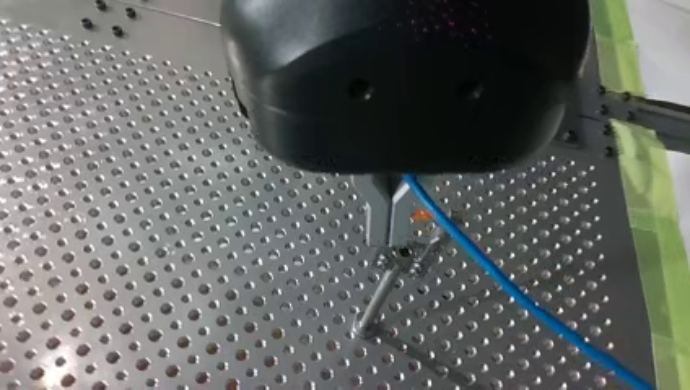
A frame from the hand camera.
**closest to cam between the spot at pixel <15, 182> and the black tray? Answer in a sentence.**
This image doesn't seem to have a black tray in it.

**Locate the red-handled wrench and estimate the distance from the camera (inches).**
No red-handled wrench in view, so I can't say.

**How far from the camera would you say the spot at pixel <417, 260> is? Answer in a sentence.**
Seen from the camera, the spot at pixel <417, 260> lies at a depth of 10.4 inches.

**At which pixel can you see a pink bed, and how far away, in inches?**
I can't see the pink bed here.

